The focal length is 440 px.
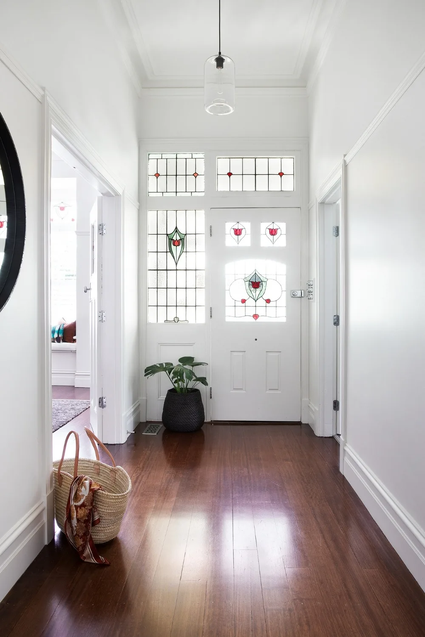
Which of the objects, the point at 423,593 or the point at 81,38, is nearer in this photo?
the point at 423,593

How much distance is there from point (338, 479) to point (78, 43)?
310 centimetres

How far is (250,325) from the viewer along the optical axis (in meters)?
4.20

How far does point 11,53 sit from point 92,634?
2.19m

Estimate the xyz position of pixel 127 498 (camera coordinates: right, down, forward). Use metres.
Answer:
(-0.40, 0.86, 2.07)

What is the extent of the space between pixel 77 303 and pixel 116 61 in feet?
11.5

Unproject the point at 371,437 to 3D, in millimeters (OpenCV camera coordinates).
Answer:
(882, 658, 2414)

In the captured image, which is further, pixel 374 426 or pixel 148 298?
pixel 148 298

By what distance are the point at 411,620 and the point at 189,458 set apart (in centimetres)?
190

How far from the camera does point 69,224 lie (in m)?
6.92

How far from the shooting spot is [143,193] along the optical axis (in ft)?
13.9

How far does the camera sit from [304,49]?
3623 millimetres

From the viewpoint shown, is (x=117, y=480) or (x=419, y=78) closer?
(x=419, y=78)

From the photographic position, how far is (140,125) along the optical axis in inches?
167

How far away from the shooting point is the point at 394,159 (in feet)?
6.82

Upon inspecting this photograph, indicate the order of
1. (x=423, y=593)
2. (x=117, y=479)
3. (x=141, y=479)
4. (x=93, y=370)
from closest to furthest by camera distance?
1. (x=423, y=593)
2. (x=117, y=479)
3. (x=141, y=479)
4. (x=93, y=370)

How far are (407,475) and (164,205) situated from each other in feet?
10.6

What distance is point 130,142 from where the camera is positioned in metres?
3.88

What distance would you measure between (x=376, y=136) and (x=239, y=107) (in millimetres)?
2266

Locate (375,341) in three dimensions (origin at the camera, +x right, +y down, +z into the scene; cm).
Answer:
(88, 12, 234)

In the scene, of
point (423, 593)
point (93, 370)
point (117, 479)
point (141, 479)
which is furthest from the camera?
point (93, 370)

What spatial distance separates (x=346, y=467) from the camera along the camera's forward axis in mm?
2838

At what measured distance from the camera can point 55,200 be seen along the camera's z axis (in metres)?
6.96
